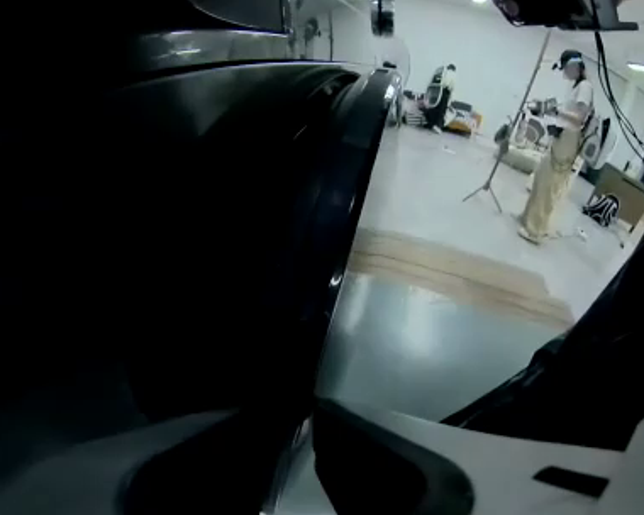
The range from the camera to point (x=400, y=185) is 2.36 m.
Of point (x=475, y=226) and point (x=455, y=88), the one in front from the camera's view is point (x=475, y=226).
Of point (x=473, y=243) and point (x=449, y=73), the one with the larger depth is point (x=449, y=73).
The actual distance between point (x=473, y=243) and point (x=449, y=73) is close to 3.74 m.
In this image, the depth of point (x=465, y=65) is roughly 3.50 m.
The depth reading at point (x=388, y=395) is 0.67 m.
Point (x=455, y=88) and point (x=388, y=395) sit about 5.03 m from each other.
